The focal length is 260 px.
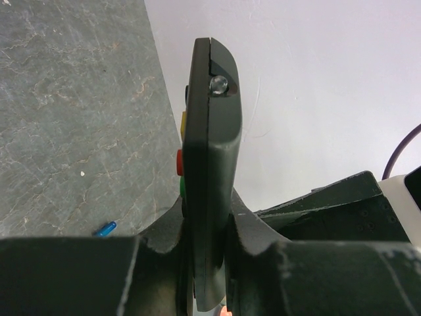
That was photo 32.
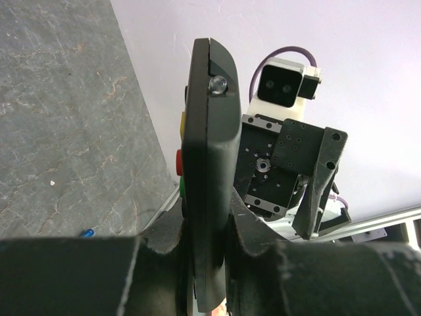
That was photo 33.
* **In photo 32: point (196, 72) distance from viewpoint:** 0.077 m
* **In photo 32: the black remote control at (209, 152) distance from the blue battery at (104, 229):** 0.328 m
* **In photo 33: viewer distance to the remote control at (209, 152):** 0.056 m
